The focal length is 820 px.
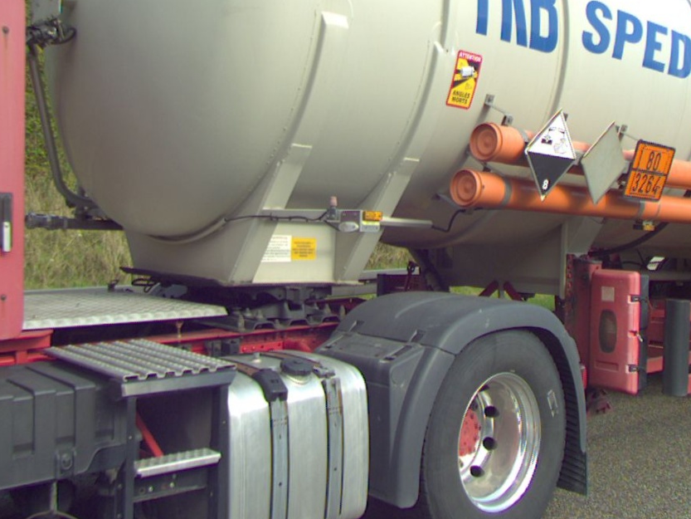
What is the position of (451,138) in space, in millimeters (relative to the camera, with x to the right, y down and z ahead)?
(504, -560, 3927)

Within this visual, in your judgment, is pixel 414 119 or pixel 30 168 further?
pixel 414 119

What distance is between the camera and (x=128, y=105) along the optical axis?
346 centimetres

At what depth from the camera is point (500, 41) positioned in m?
3.85

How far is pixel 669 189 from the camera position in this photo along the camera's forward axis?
5.34 meters

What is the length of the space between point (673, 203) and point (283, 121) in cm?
272

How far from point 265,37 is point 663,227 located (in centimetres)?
395

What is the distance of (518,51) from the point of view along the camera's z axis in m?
3.98

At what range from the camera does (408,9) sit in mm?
3460

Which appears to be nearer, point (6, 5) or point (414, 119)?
point (6, 5)

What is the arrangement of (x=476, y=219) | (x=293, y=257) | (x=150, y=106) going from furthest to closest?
(x=476, y=219)
(x=293, y=257)
(x=150, y=106)

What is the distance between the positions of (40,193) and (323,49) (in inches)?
48.8

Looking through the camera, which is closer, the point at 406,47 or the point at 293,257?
the point at 406,47

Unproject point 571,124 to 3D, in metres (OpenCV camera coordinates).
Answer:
(1.06, -0.61, 3.88)

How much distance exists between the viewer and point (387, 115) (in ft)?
11.8

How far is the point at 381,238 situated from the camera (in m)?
4.02

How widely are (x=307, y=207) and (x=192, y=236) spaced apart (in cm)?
62

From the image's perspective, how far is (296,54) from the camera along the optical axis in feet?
10.3

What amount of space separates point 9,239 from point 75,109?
4.80 feet

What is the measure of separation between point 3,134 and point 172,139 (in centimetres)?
95

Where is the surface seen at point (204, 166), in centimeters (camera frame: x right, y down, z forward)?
(-59, -37, 338)

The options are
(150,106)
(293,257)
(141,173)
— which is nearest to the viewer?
(150,106)

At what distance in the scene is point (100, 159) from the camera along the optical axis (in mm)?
3805
